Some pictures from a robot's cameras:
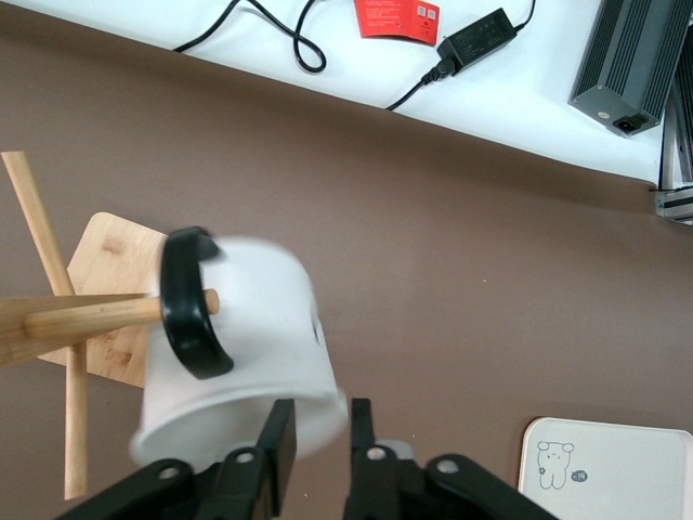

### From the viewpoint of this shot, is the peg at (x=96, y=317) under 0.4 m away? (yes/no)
Yes.

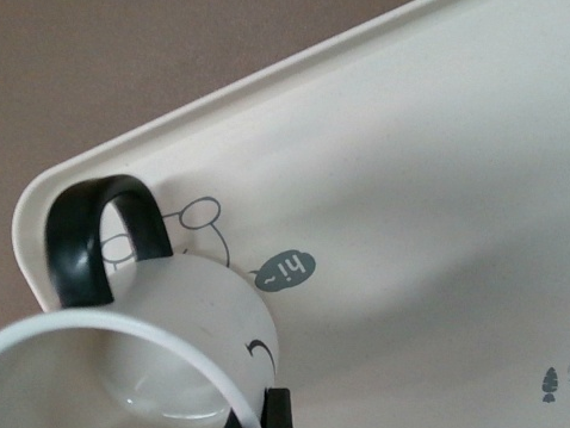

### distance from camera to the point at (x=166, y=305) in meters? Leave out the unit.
0.134

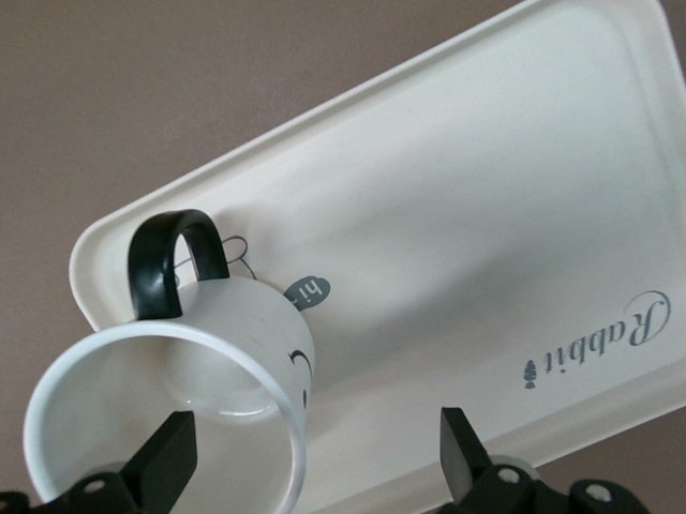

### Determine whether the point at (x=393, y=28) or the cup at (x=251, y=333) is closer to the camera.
cup at (x=251, y=333)

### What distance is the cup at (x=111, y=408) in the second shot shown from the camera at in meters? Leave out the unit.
0.188

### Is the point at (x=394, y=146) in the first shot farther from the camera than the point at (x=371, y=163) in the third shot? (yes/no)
Yes.

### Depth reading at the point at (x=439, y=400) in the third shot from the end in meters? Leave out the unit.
0.533

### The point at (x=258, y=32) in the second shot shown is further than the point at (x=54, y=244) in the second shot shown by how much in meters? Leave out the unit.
0.069

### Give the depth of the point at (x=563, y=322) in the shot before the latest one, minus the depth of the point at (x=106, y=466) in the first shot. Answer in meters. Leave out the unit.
-0.232

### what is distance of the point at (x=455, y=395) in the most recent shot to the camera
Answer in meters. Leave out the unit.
0.230

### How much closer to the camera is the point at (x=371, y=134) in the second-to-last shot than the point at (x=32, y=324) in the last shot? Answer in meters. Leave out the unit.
0.033

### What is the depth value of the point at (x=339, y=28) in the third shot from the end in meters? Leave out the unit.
0.538

